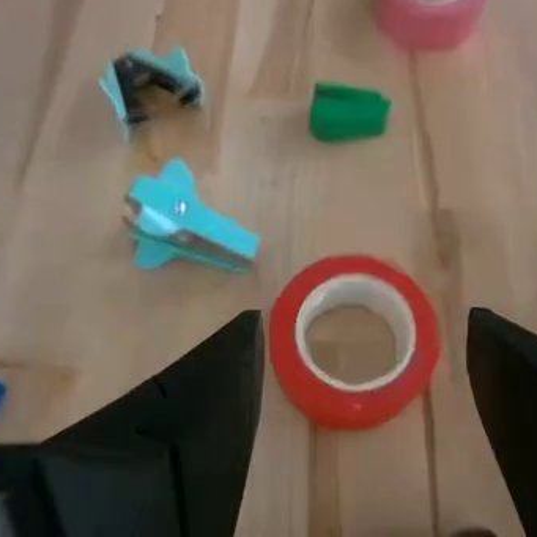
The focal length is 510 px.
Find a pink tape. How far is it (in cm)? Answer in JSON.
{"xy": [427, 2], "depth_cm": 27.1}
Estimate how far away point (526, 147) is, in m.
0.260
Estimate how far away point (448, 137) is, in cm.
26.0
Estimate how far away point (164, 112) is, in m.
0.255
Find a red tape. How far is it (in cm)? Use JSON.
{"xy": [355, 337], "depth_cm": 20.8}
